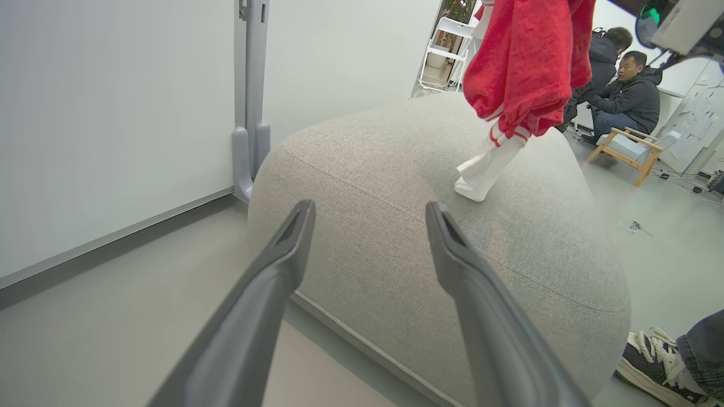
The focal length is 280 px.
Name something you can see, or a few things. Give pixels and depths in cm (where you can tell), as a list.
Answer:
- grey post (248,102): 65.0 cm
- wooden chair (627,147)

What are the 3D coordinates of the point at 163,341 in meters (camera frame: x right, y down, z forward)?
(-0.337, 0.251, 0.444)

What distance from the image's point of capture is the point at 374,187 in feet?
1.210

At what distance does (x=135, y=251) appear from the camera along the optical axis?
570 millimetres

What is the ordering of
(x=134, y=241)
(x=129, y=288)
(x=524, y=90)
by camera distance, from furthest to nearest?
1. (x=134, y=241)
2. (x=129, y=288)
3. (x=524, y=90)

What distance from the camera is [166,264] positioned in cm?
56.6

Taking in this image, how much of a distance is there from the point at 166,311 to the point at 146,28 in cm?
48.1

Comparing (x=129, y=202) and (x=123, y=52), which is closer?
(x=123, y=52)

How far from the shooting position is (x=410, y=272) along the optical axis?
33.4cm

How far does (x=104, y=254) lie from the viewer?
546 millimetres

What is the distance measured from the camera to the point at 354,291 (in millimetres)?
383

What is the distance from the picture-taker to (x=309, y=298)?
45.1cm

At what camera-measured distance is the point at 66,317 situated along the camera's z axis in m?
0.429

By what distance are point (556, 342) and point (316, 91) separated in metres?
0.799

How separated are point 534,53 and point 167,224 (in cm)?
77.8

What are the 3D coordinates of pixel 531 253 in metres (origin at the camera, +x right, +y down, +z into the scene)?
(0.192, 0.070, 0.315)

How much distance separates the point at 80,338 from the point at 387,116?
661 mm

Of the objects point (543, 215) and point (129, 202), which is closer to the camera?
point (543, 215)
